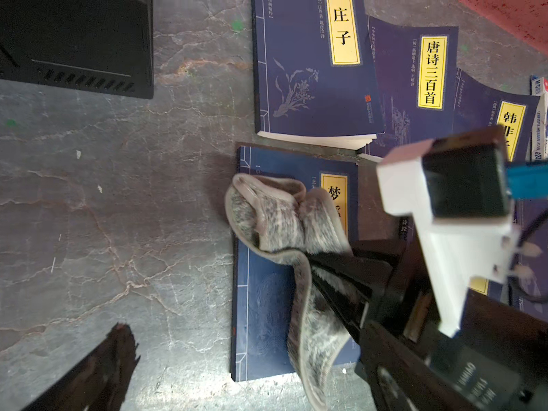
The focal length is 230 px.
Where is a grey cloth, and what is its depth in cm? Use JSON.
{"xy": [283, 220], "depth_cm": 18.7}
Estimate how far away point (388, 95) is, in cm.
29.1
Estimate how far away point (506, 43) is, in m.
0.45
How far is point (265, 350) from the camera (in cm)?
19.8
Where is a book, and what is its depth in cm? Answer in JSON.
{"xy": [315, 86], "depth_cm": 24.3}
